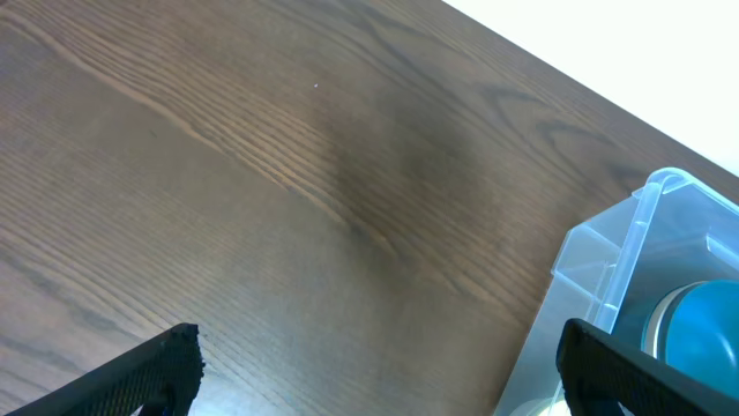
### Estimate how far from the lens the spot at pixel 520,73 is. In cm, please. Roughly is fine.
Depth: 51 cm.

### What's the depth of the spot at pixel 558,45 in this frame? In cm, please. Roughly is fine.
50 cm.

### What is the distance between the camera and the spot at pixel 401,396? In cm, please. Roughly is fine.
That's 36 cm.

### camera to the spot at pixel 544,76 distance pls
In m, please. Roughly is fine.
Roughly 0.51 m.

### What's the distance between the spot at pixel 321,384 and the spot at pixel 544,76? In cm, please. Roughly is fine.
Straight line: 48 cm.

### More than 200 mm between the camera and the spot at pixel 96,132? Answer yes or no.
yes

